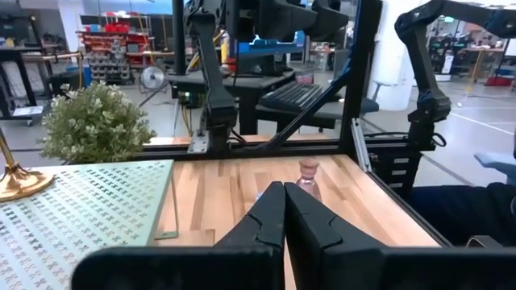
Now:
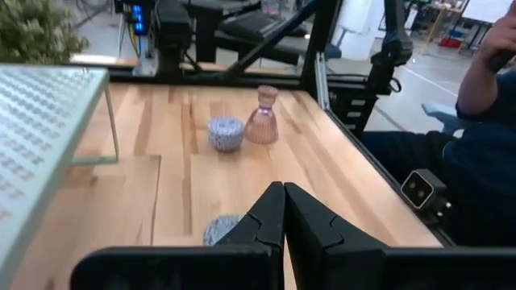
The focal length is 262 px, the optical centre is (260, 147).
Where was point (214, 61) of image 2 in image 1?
[256, 132]
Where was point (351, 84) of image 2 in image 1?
[391, 143]
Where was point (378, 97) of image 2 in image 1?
[422, 153]
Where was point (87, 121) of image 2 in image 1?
[161, 209]
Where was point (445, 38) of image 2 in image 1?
[491, 77]
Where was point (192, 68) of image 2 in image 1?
[237, 142]
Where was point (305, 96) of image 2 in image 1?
[345, 159]
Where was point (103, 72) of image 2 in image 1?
[170, 162]
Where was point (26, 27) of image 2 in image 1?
[114, 130]
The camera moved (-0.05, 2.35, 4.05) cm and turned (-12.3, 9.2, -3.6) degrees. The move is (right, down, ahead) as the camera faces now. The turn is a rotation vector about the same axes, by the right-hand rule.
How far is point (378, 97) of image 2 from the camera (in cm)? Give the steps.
In image 1: (422, 153)
Lens distortion: small
Corrected for the turn = (422, 153) rotated by (12.3, -9.2, 3.6) degrees = (371, 106)
Shift in y = 106 − 97 = 9 px, too small to triangulate
Estimated depth ≈ 78.5 cm
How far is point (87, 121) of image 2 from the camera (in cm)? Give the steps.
In image 1: (161, 209)
Lens distortion: small
Corrected for the turn = (161, 209) rotated by (12.3, -9.2, 3.6) degrees = (110, 146)
Shift in y = 146 − 121 = 25 px
Pixels from centre = 146 − 147 = -1 px
Depth = (focal length × move down − pixels from centre × move ahead) / shift = (262 × 2.35 − (-1) × 4.05) / 25 = (615.7 − (-4.05)) / 25 = 619.75 / 25 = 24.8 cm
